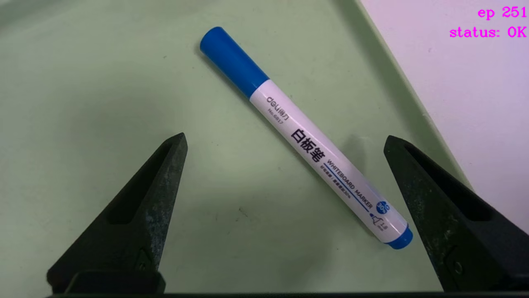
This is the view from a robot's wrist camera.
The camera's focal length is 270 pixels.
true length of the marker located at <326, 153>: 6 inches
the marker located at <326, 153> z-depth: 5 inches
